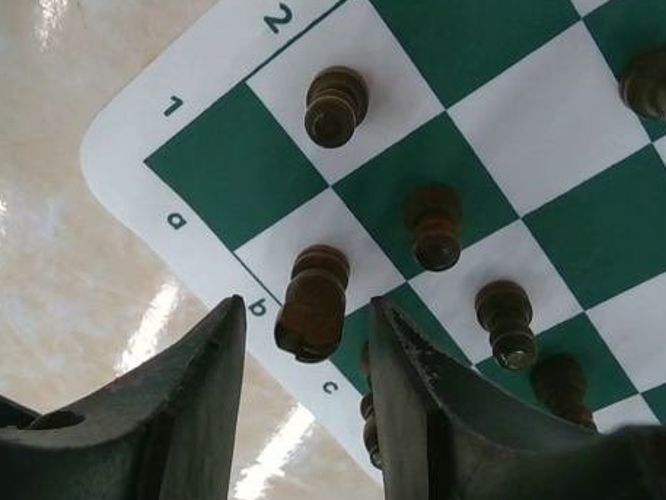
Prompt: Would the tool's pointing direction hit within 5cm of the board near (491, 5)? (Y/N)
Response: N

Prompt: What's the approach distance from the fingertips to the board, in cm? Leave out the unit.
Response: 4.6

